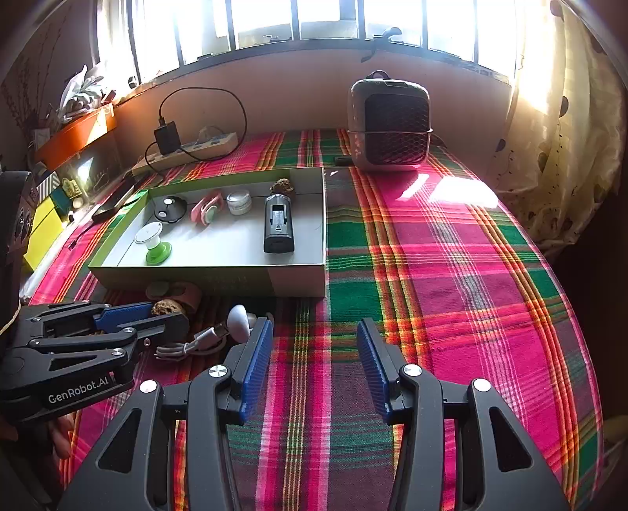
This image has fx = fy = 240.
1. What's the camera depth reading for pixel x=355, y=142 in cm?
29.0 cm
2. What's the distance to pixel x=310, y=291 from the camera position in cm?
17.4 cm
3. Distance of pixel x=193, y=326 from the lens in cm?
16.4 cm
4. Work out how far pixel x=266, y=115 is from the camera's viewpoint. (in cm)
46.6 cm
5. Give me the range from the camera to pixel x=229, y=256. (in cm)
21.4 cm
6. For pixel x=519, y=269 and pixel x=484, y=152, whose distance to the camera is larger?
pixel x=484, y=152
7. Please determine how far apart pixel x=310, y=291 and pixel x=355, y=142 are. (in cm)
22.3 cm
